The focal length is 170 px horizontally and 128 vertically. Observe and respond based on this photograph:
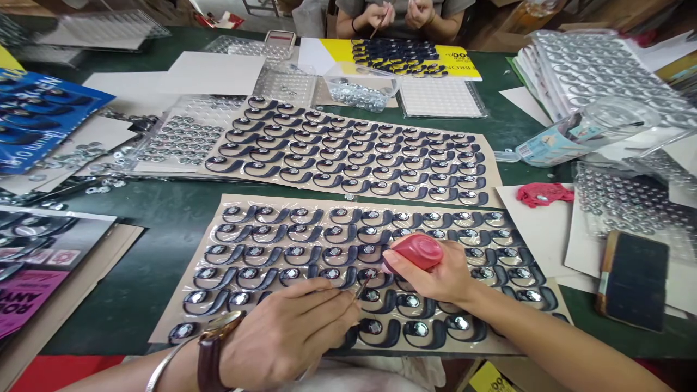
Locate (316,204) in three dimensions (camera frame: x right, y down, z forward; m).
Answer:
(-0.068, 0.026, 0.296)

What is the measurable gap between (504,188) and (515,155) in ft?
0.454

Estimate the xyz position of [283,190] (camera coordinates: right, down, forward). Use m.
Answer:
(-0.131, -0.008, 0.309)

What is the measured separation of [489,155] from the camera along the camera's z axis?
0.362m

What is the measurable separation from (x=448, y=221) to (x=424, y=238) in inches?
5.99

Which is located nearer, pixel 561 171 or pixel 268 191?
pixel 268 191

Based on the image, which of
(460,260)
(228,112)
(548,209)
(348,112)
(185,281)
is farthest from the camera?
(348,112)

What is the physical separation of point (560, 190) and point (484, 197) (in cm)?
14.2

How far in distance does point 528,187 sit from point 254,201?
50.1cm

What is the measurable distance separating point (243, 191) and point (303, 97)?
0.312 metres

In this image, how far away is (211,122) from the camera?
325mm

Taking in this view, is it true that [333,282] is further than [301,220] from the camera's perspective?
No

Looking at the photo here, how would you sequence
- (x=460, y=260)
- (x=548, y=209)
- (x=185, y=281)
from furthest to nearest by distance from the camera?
(x=548, y=209) → (x=185, y=281) → (x=460, y=260)

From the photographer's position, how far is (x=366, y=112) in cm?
42.4

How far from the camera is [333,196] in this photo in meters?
0.306

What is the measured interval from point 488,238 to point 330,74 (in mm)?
624

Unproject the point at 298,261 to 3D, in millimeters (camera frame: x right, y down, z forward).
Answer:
(-86, 134, 253)

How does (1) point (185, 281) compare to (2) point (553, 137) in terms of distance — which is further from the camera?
(2) point (553, 137)

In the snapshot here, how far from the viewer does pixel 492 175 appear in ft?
1.123

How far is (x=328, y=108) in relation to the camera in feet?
1.359

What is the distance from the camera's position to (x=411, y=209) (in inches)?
12.04

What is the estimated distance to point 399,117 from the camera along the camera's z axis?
0.422m

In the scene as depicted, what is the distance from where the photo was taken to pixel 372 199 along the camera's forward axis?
12.39 inches
